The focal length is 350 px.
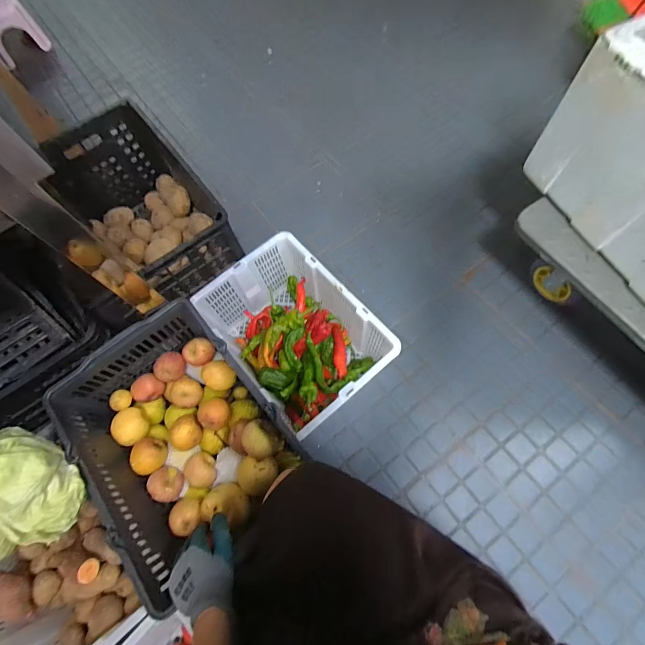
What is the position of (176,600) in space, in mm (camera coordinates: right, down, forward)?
(-202, 385, 488)

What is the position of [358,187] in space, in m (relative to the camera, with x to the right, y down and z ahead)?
(0.114, -0.421, 1.104)

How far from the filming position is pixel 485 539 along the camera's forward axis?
723 millimetres

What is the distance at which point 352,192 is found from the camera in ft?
3.600

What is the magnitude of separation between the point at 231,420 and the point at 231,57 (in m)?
1.452

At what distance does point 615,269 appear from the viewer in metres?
0.731

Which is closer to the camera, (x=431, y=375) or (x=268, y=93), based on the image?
(x=431, y=375)

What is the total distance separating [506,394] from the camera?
842 millimetres

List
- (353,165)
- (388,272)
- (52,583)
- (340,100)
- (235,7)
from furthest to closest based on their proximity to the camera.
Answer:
(235,7) > (340,100) > (353,165) > (388,272) > (52,583)

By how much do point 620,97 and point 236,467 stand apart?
944 millimetres

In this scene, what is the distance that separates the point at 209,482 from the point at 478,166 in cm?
114.5

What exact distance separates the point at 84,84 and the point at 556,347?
1.840 metres

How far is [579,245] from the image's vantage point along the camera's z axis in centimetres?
76.0

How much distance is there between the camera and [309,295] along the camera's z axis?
0.928 meters

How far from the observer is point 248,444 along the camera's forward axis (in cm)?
66.2

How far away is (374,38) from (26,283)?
153.1cm

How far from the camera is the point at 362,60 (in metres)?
1.376

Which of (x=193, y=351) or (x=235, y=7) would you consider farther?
(x=235, y=7)

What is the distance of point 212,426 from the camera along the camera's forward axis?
2.396 feet

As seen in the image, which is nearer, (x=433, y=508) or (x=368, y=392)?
(x=433, y=508)

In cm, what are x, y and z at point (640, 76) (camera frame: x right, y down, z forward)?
(48.7, -37.6, 53.9)

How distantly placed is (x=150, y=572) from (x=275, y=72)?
5.232 ft

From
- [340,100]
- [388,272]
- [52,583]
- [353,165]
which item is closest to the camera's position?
[52,583]
